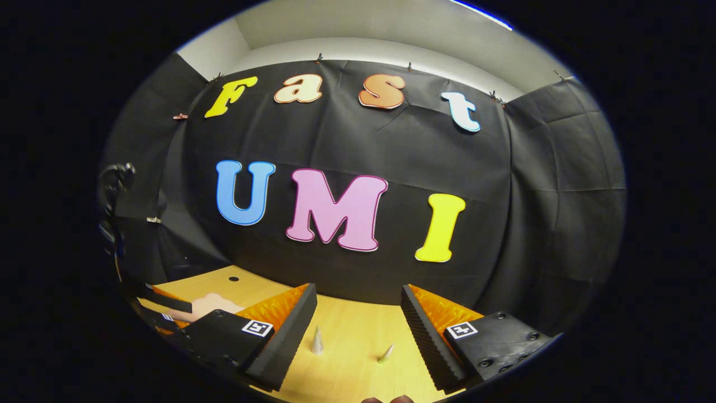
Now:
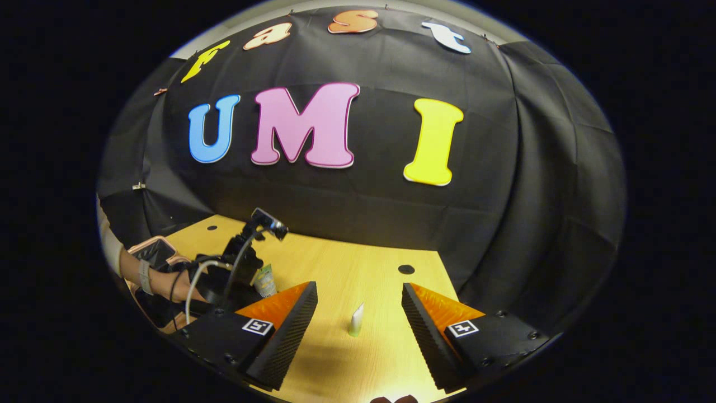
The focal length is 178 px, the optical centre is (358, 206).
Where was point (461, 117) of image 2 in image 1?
[463, 207]
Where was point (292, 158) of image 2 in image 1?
[326, 240]
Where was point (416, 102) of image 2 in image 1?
[430, 197]
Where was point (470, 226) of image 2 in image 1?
[463, 288]
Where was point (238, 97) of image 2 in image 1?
[273, 167]
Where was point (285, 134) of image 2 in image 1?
[321, 218]
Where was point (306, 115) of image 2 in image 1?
[341, 204]
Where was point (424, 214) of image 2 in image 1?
[428, 283]
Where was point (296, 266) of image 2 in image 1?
[325, 319]
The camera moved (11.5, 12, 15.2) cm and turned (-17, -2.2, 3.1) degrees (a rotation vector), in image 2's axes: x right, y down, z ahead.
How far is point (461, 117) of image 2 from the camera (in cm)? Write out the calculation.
Match in image 1: (463, 207)
Lens distortion: too large to triangulate
Depth ≈ 45.5 cm
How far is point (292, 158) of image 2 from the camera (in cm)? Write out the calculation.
Match in image 1: (326, 240)
Lens distortion: too large to triangulate
Depth ≈ 52.5 cm
